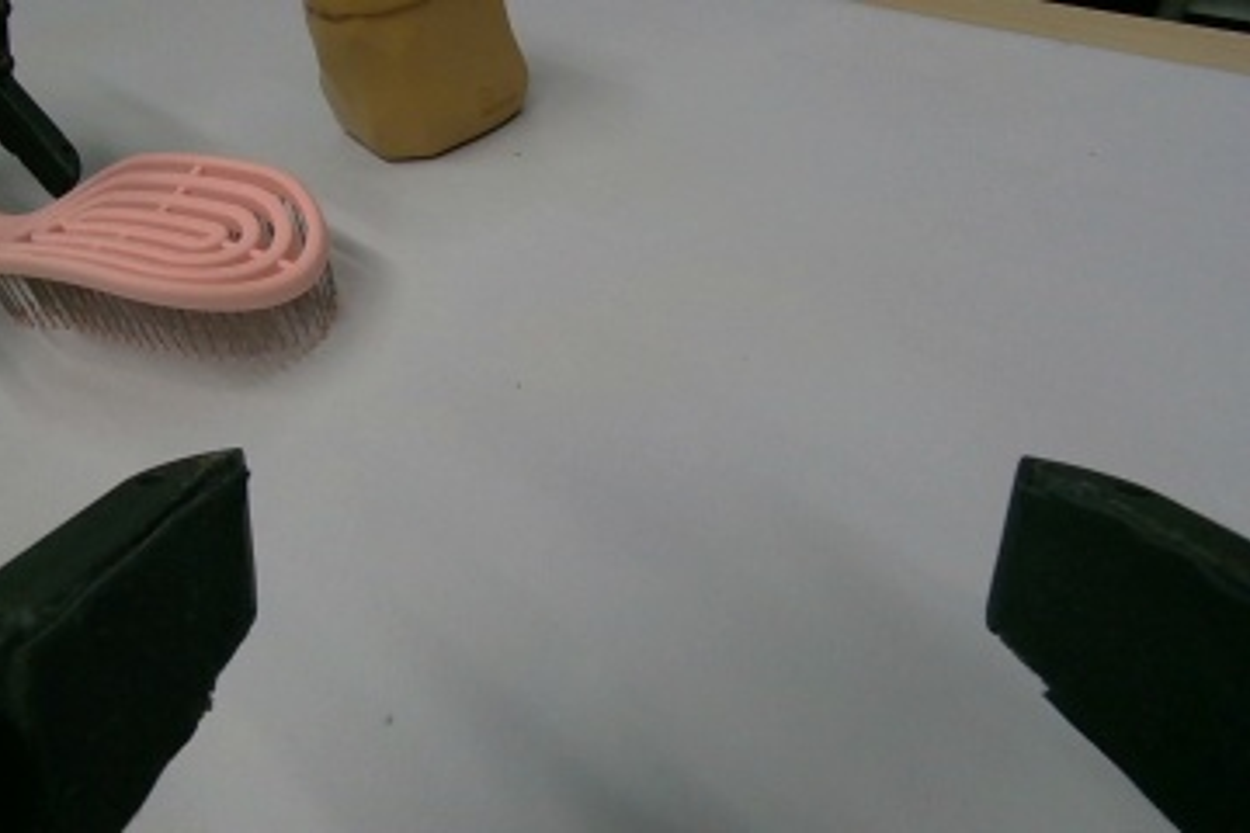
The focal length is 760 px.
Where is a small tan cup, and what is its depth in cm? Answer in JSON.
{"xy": [425, 78], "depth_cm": 28.3}
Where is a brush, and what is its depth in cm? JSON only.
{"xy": [168, 258], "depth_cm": 22.9}
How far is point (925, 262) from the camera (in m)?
0.231
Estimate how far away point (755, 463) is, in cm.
19.0
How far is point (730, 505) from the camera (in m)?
0.183
